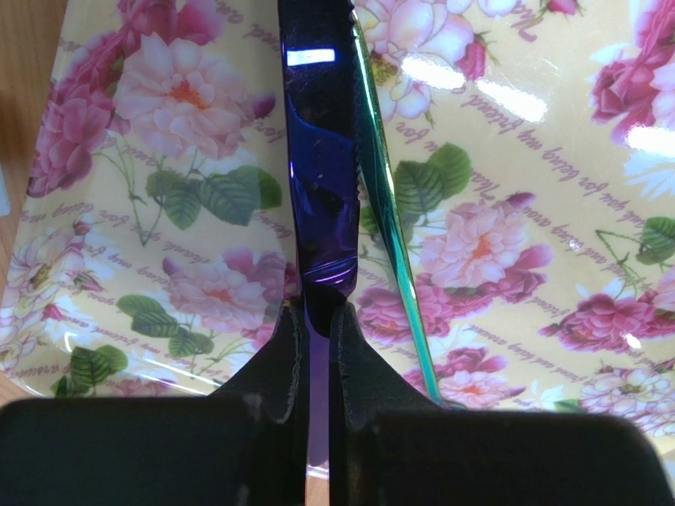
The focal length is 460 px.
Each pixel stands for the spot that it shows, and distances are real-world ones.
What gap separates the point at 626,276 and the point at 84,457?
0.161m

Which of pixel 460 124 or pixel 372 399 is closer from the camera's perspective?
pixel 372 399

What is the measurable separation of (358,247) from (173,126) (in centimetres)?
6.2

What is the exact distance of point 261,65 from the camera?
0.105 metres

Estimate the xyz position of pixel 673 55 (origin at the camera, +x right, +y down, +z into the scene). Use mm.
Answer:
(77, -45, 107)

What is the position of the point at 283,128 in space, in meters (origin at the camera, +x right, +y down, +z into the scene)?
(-0.014, -0.031, 0.115)

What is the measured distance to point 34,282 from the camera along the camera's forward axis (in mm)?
134

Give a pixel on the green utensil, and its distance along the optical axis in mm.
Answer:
[389, 242], 135 mm

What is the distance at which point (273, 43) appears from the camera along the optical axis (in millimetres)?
103

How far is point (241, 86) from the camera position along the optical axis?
108mm

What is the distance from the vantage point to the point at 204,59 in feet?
0.342

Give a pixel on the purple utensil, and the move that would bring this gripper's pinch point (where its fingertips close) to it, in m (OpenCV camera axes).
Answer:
(321, 179), offset (0.001, -0.038, -0.037)

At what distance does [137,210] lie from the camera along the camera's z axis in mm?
130

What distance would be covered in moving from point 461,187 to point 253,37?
65mm

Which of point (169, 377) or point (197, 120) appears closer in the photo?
point (197, 120)

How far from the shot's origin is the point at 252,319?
0.517 feet

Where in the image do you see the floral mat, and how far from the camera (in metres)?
[608, 211], 0.132 metres

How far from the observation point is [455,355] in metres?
0.171

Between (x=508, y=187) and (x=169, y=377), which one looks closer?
(x=508, y=187)

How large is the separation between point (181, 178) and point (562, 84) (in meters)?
0.099
